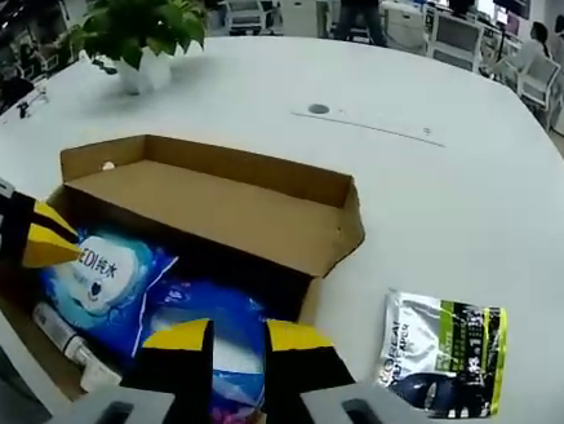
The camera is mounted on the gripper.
Q: Can you measure point (x=225, y=356) to point (x=116, y=232)?
A: 31.7 centimetres
B: 109.4 centimetres
C: 17.1 centimetres
D: 58.9 centimetres
A: C
Q: Work out how far point (x=100, y=248) is from the camera's viewpoint.
A: 23.2 centimetres
B: 33.8 centimetres
A: A
Q: depth of point (x=7, y=144)
A: 53.8 centimetres
B: 25.9 centimetres
C: 112.0 centimetres
A: A
Q: What is the direct line distance between point (x=216, y=135) and point (x=57, y=124)?
A: 354.8 centimetres
B: 190.6 centimetres
C: 55.0 centimetres
D: 102.3 centimetres
A: C
